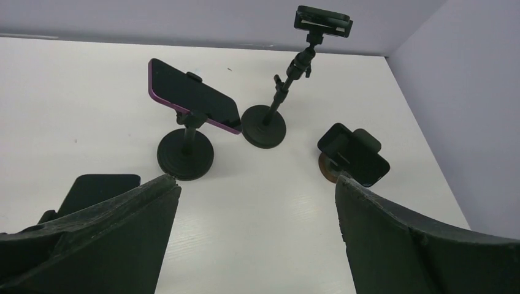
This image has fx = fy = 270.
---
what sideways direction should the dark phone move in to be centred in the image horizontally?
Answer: Left.
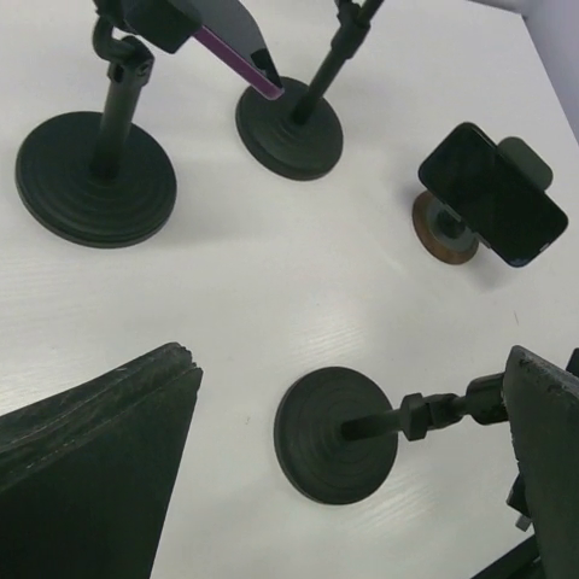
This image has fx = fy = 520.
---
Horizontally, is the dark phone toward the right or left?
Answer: Right.
